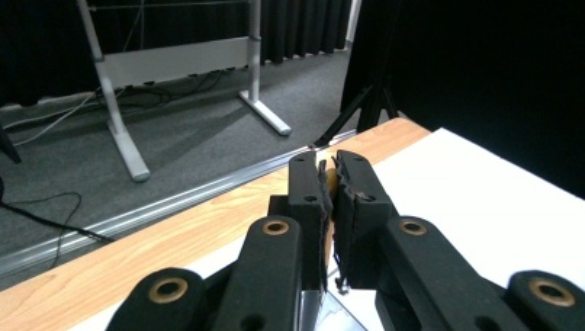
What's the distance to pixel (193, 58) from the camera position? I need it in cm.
159.6 cm.
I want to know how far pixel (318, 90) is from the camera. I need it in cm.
218.0 cm.
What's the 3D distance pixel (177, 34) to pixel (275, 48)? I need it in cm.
76.5 cm.
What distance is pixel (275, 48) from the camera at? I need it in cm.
236.9 cm.
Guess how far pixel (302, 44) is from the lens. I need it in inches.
98.2 in.
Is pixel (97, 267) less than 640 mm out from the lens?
Yes.
